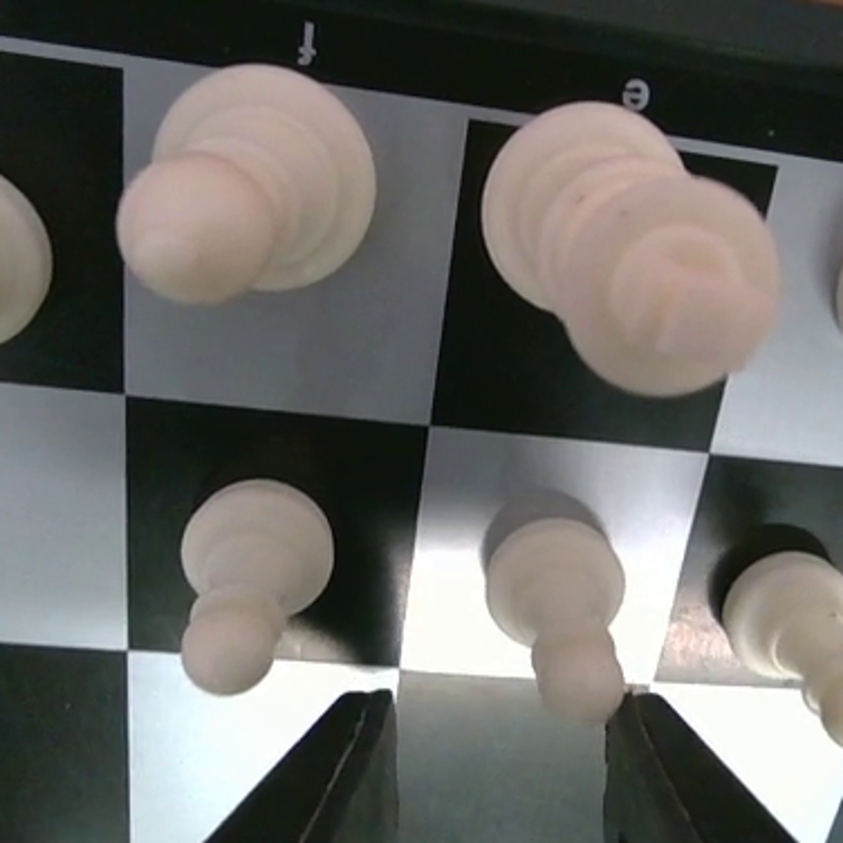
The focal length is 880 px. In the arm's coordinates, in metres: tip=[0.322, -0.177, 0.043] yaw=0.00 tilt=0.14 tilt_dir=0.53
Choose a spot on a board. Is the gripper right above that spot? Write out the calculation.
Board: at (10, 763)
Where the gripper would land: (492, 676)
Offset right in the picture: about -0.059 m
Offset up in the picture: about -0.009 m
Picture right, in the arm's axes = (cos(yaw), sin(yaw)) = (cos(0.00), sin(0.00)) = (1.000, 0.000)
Picture up, in the arm's axes = (-sin(yaw), cos(yaw)) = (0.000, 1.000)
Move = offset right * picture right + offset up * picture up = -0.059 * (1.000, 0.000) + (-0.009) * (0.000, 1.000) = (-0.059, -0.009) m
Target = tip + move = (0.322, -0.177) + (-0.059, -0.009) = (0.263, -0.186) m
Distance to move = sqrt((-0.059)^2 + (-0.009)^2) = 0.060 m
Lined up (within 0.02 m)? 0.060 >= 0.02, so no
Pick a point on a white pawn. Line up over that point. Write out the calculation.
White pawn: at (792, 610)
Where the gripper would land: (492, 676)
Offset right in the picture: about 0.033 m
Offset up in the picture: about 0.012 m
Picture right, in the arm's axes = (cos(yaw), sin(yaw)) = (cos(0.00), sin(0.00)) = (1.000, 0.000)
Picture up, in the arm's axes = (-sin(yaw), cos(yaw)) = (0.000, 1.000)
Move = offset right * picture right + offset up * picture up = 0.033 * (1.000, 0.000) + 0.012 * (0.000, 1.000) = (0.033, 0.012) m
Target = tip + move = (0.322, -0.177) + (0.033, 0.012) = (0.355, -0.165) m
Distance to move = sqrt(0.033^2 + 0.012^2) = 0.035 m
Lined up to begin with (within 0.02 m)? 0.035 >= 0.02, so no
